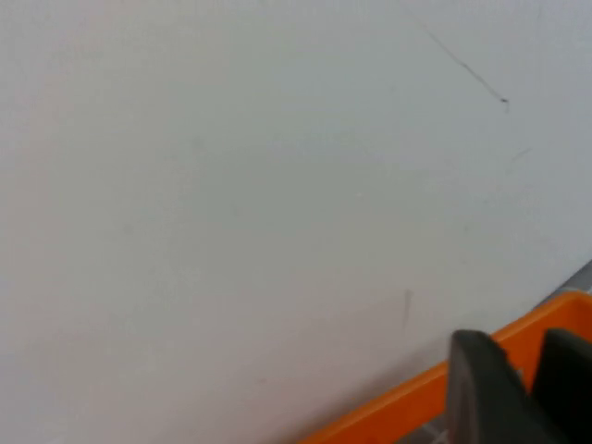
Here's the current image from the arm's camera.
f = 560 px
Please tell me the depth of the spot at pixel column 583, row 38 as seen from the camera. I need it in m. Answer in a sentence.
Seen from the camera, the spot at pixel column 583, row 38 lies at a depth of 0.431 m.

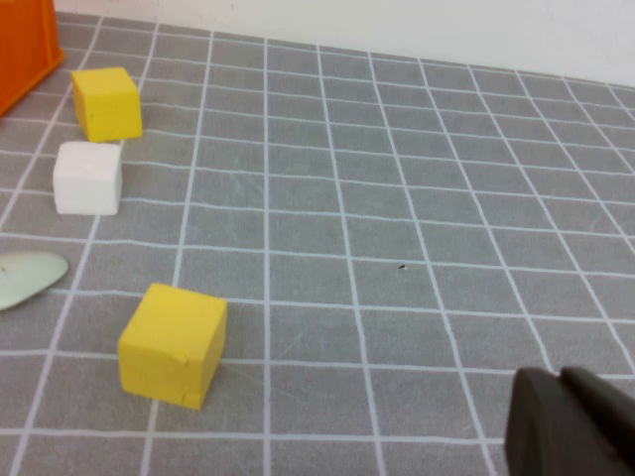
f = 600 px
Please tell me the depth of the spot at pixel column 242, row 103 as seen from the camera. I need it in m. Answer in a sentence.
Seen from the camera, the spot at pixel column 242, row 103 lies at a depth of 0.475 m.

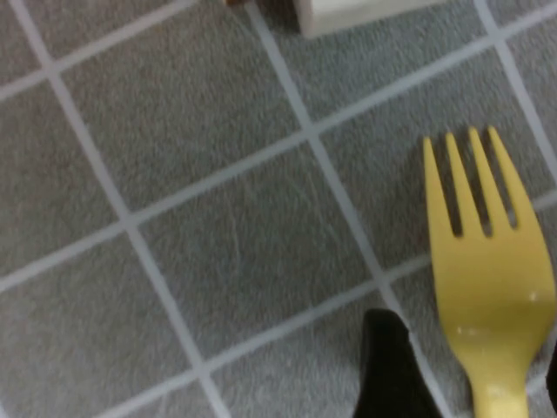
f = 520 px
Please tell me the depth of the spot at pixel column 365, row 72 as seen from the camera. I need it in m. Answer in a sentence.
Seen from the camera, the spot at pixel column 365, row 72 lies at a depth of 0.142 m.

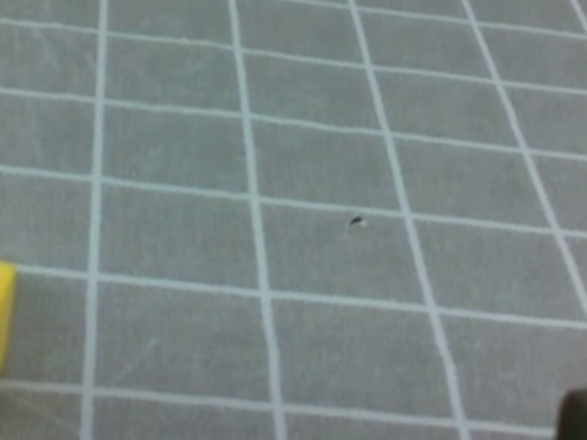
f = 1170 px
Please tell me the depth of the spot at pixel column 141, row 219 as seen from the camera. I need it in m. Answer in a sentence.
Seen from the camera, the spot at pixel column 141, row 219 lies at a depth of 0.341 m.

